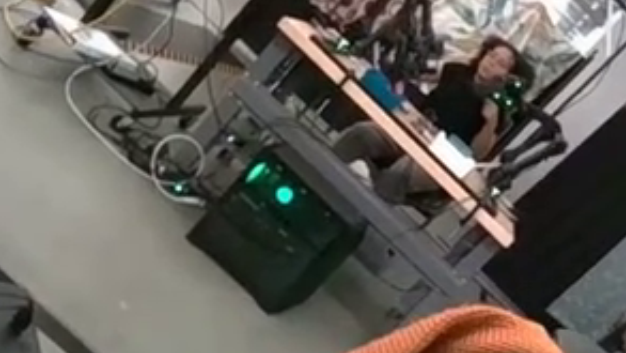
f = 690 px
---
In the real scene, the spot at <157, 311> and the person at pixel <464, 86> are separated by 1.61 m, point to point.
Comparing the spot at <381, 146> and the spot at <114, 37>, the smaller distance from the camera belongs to the spot at <381, 146>.
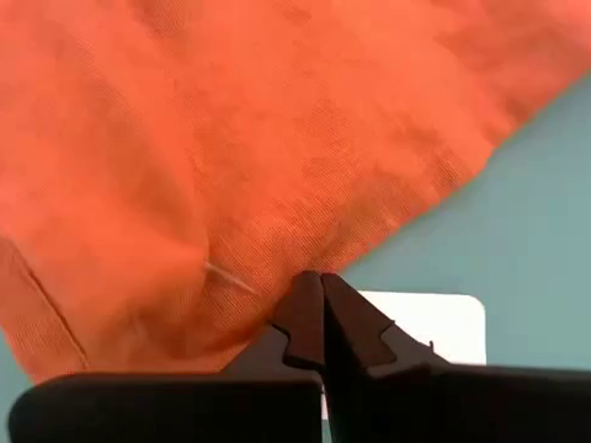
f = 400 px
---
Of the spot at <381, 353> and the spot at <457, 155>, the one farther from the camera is the spot at <457, 155>.
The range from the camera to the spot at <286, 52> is 0.13 m.
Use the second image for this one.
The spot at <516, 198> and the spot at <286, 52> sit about 0.09 m from each other.
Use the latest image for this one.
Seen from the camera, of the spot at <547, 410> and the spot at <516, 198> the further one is the spot at <516, 198>.
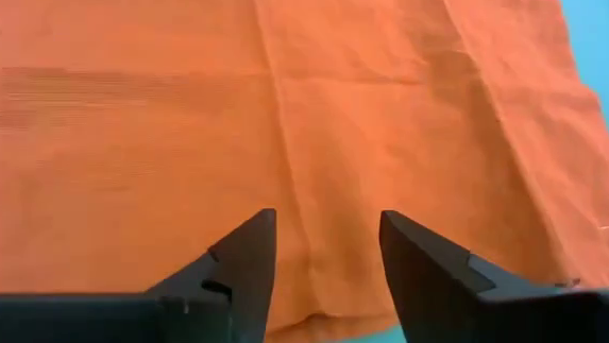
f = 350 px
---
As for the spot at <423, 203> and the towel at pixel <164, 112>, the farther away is the spot at <423, 203>.
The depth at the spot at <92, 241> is 0.12 m.
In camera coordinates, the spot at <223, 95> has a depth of 0.16 m.
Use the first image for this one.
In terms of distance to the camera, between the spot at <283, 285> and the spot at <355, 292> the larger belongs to the spot at <355, 292>.
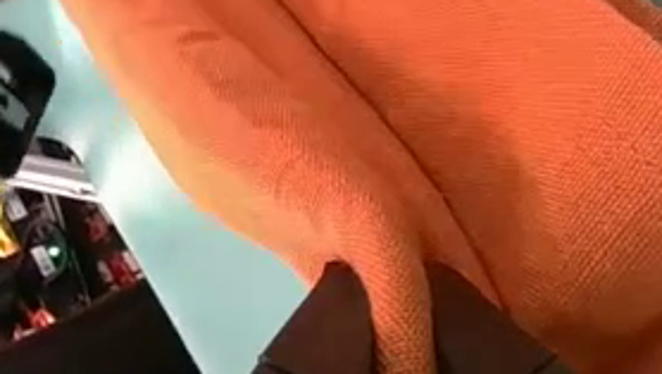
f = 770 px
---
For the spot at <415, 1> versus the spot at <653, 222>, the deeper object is the spot at <415, 1>.
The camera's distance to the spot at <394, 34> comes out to 0.14 m.
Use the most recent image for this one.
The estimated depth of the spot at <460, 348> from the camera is 0.08 m.
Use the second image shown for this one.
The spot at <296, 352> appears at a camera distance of 0.06 m.
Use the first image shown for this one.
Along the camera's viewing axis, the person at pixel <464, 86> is 3.07 m out.
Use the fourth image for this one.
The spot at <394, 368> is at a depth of 0.08 m.
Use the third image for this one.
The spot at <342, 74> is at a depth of 0.18 m.
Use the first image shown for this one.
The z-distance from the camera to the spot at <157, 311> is 2.31 m.
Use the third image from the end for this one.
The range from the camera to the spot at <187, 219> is 0.12 m.
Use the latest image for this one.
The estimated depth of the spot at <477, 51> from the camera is 0.13 m.
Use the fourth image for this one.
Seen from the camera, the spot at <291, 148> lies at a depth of 0.12 m.
